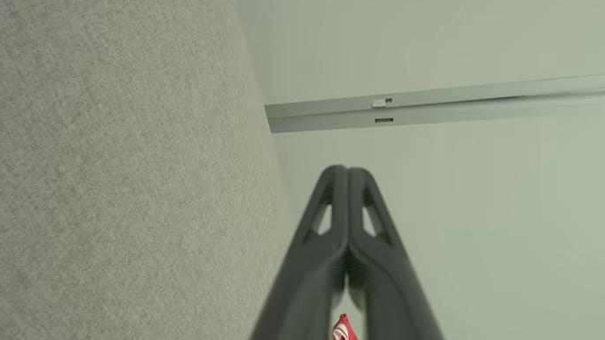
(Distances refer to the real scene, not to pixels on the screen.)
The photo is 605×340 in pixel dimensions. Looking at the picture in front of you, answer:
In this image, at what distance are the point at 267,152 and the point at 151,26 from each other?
20.2 centimetres

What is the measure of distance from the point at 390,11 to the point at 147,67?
51.5 cm

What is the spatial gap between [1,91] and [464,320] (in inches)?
43.54

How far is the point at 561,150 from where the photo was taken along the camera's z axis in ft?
2.468

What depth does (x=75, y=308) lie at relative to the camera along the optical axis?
0.186 m

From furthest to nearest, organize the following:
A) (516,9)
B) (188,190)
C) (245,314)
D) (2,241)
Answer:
1. (516,9)
2. (245,314)
3. (188,190)
4. (2,241)

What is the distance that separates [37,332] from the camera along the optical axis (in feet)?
0.554

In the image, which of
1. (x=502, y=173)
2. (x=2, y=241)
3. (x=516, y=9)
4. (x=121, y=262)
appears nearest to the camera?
(x=2, y=241)

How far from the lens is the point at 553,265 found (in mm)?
912

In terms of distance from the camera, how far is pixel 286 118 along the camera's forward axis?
803mm

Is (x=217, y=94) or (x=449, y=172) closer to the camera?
(x=217, y=94)

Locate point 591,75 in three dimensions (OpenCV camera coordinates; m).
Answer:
(0.478, -0.156, 0.666)

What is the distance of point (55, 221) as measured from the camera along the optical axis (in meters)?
0.177

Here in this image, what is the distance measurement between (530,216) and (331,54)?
526mm

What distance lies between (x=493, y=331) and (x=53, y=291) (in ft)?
3.670

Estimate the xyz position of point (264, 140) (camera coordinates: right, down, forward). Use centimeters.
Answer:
(-3.6, -2.9, 41.5)

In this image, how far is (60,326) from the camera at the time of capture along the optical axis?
179mm

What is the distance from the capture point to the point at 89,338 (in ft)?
0.634

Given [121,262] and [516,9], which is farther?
[516,9]

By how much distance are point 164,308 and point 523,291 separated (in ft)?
3.147

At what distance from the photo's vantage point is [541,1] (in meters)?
0.612

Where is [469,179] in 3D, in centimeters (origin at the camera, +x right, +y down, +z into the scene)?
(32.9, 1.7, 82.1)
